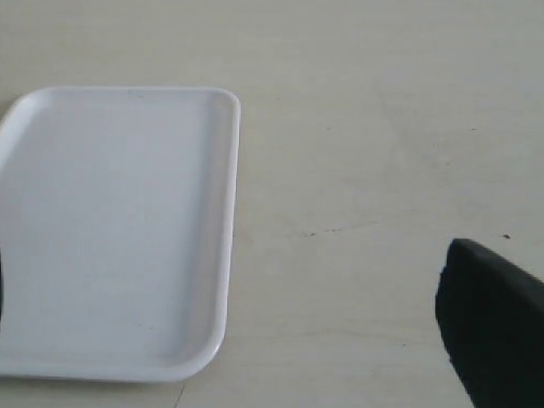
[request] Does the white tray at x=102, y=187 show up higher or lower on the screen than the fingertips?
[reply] The white tray at x=102, y=187 is higher in the photo.
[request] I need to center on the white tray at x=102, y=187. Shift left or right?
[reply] From what I can see, left.
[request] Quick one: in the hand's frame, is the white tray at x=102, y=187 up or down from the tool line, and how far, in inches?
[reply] It's 4.0 in down.
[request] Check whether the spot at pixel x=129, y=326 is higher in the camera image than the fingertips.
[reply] No.
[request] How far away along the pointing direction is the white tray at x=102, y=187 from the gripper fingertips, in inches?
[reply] The white tray at x=102, y=187: 9.7 in.
